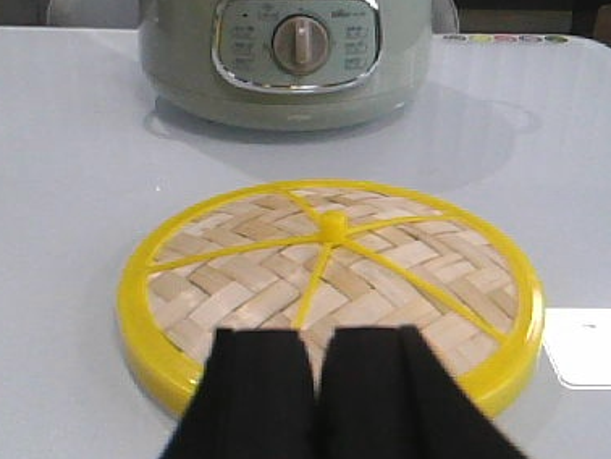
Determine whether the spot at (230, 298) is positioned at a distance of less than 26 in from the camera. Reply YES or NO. YES
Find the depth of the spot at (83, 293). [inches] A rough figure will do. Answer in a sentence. It's roughly 17 in from the lens.
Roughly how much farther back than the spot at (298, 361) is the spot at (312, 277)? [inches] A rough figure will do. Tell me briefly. Looks like 11 in.
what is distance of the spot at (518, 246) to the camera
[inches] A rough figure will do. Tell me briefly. Close to 19 in.
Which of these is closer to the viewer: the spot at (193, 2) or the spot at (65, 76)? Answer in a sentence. I'd say the spot at (193, 2).
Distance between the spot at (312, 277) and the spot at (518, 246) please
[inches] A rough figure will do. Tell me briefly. Somewhere around 6 in.
